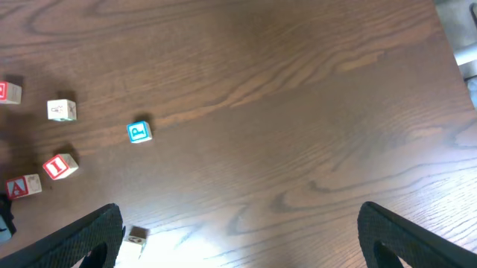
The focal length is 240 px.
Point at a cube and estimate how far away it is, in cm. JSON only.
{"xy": [21, 185], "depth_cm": 37.4}
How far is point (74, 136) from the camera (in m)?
0.418
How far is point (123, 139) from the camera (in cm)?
42.7
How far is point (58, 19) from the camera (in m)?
0.431
